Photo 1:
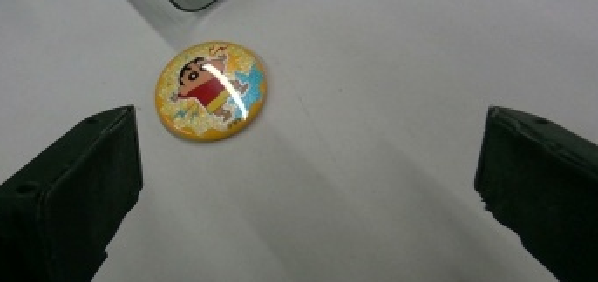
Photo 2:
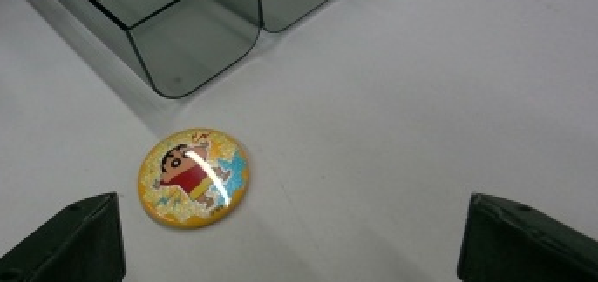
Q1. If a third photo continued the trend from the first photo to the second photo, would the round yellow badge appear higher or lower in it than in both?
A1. lower

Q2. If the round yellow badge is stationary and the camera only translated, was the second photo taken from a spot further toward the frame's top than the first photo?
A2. yes

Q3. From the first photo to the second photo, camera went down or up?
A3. up

